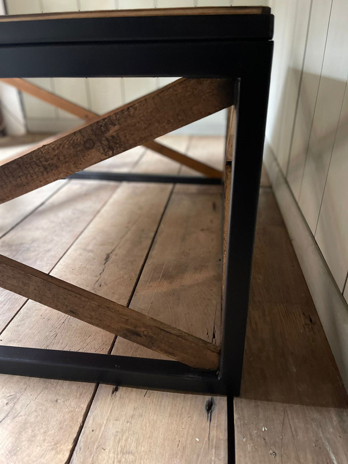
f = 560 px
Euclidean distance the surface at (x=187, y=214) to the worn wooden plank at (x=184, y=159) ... 16.7 cm
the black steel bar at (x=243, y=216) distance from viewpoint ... 60.4 cm
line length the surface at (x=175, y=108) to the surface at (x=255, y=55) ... 9.6 cm
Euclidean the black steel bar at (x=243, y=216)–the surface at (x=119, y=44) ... 21.9 cm
